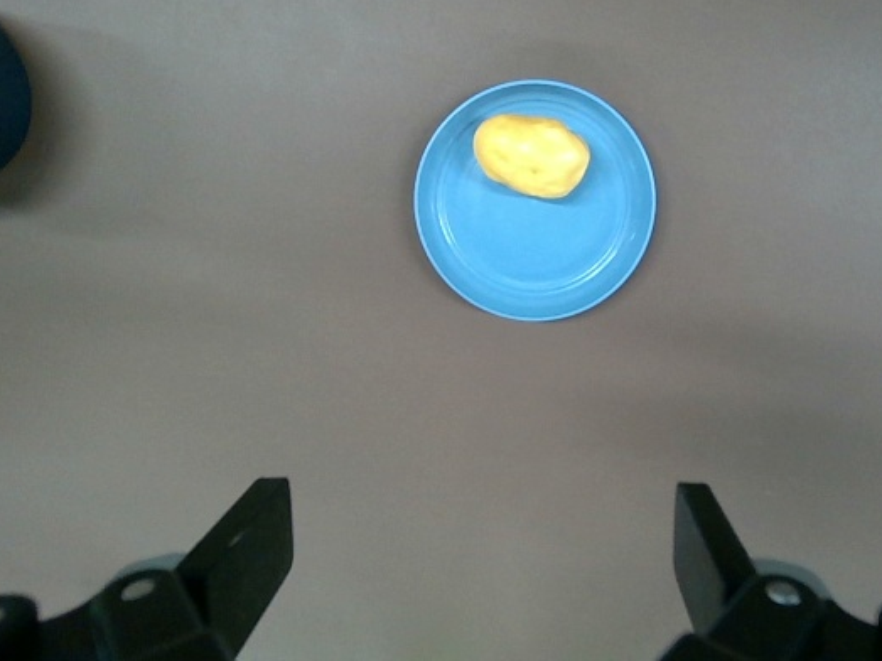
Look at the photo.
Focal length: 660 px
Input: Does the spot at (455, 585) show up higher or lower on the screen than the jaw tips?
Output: lower
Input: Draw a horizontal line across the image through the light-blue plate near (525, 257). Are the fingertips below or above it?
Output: below
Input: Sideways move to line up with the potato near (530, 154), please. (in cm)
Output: right by 1.3 centimeters
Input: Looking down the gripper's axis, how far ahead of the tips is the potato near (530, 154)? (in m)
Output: 0.346 meters
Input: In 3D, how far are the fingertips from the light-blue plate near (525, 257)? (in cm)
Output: 39.7 centimeters
